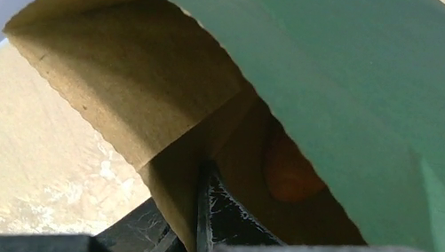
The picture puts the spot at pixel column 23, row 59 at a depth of 15.8 inches.
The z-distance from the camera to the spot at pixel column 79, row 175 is 14.2 inches.
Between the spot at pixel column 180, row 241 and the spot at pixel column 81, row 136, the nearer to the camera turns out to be the spot at pixel column 180, row 241.
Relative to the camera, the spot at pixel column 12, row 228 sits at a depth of 13.5 inches.
